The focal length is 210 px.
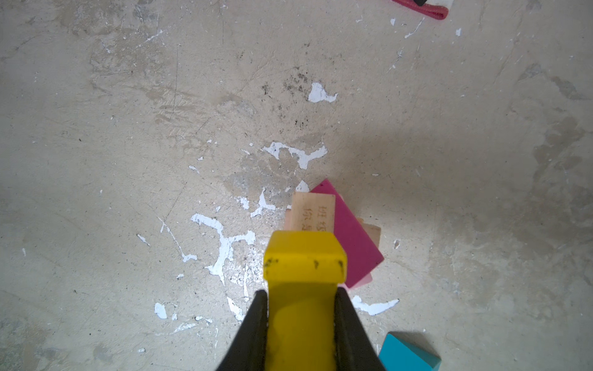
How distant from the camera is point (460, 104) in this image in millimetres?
222

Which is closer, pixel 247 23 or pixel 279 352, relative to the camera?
pixel 279 352

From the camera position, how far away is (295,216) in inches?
4.66

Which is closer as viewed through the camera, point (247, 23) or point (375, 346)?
point (375, 346)

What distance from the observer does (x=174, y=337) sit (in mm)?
218

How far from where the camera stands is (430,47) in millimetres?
226

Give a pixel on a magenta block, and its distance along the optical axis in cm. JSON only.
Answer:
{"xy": [349, 231], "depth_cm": 13.1}

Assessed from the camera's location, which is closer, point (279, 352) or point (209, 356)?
point (279, 352)

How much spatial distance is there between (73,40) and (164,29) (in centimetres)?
10.6

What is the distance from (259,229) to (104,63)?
249mm

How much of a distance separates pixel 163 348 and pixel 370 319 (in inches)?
8.53

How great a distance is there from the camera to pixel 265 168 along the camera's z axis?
22.4 centimetres

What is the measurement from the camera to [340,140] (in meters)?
0.223

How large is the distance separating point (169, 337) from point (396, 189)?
27.8 cm

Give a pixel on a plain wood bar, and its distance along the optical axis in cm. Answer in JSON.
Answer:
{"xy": [313, 211], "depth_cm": 11.7}

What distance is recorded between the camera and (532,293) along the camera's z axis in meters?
0.209

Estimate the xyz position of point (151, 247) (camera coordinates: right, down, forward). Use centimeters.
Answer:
(-15.5, 6.3, 22.3)

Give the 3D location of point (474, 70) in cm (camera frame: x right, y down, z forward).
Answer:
(19.1, -11.5, 22.4)

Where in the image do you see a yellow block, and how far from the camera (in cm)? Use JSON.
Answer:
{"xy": [304, 256], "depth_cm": 7.2}

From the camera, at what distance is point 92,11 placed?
24.0cm
